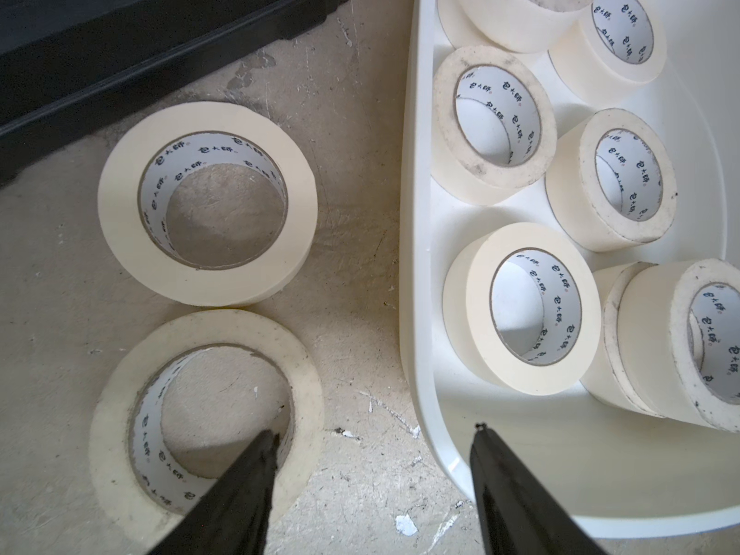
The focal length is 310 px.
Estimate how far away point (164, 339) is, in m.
0.165
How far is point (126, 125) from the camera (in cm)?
20.9
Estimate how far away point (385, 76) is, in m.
0.268
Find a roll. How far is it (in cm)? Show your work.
Position in the image: (521, 305)
Endpoints: (444, 321), (598, 299)
Size in the image = sqrt((598 - 444)^2 + (321 - 299)^2) = 156 px
Actual size: about 12.1 cm
Distance = focal length * actual size / size in the image = 310 * 12.1 / 156 = 24.0 cm
